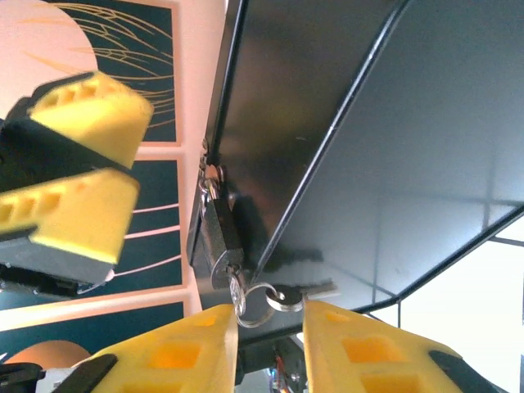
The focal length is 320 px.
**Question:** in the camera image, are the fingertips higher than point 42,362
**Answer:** Yes.

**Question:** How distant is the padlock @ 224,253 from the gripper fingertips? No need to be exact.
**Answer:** 4cm.

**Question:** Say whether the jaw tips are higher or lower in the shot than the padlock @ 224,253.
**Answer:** Lower.

